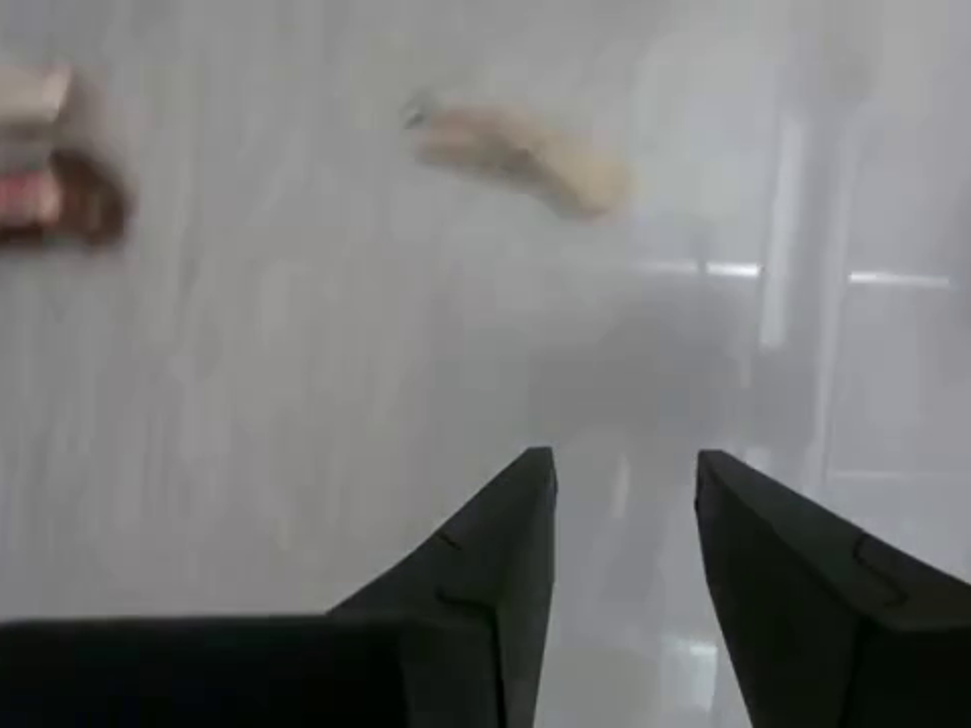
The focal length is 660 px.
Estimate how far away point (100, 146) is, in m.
0.255
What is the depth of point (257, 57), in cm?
24.4
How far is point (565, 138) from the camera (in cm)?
23.0
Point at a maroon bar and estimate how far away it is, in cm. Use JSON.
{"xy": [5, 203], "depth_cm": 23.5}
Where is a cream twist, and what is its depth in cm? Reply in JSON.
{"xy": [518, 156], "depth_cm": 23.4}
